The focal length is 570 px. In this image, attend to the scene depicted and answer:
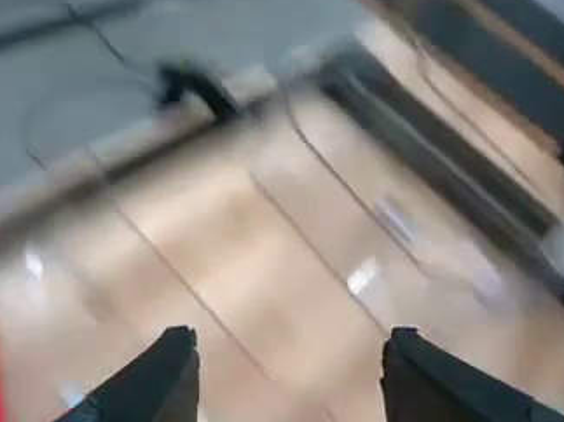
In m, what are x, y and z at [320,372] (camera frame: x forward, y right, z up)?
(0.406, 0.027, -0.117)

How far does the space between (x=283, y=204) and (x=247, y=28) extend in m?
1.740

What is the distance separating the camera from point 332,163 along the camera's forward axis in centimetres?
54.4

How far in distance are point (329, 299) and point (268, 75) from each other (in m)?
0.242

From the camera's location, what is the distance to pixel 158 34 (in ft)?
6.308

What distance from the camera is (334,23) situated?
2300mm

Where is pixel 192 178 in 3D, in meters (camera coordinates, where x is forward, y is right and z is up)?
(0.476, -0.076, 0.027)

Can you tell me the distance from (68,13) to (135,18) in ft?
0.715

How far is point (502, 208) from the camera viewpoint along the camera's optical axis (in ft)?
1.869

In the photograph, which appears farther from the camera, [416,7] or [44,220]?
[416,7]

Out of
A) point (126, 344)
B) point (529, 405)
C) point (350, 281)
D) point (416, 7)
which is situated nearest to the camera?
point (529, 405)

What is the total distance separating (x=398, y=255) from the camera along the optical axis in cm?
49.9

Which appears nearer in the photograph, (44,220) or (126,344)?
(126,344)

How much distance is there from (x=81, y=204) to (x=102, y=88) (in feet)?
4.495

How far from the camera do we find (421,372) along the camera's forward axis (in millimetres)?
86

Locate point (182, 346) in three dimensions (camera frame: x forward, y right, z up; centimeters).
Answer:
(9.3, -1.7, -2.3)

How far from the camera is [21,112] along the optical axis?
5.013ft

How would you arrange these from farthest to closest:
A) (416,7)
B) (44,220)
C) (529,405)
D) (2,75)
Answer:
(416,7) > (2,75) > (44,220) > (529,405)

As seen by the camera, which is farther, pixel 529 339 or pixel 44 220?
pixel 529 339

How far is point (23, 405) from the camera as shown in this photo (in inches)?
12.69

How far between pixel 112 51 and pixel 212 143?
144.3cm

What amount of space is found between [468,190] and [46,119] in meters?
1.305

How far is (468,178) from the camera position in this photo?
579mm
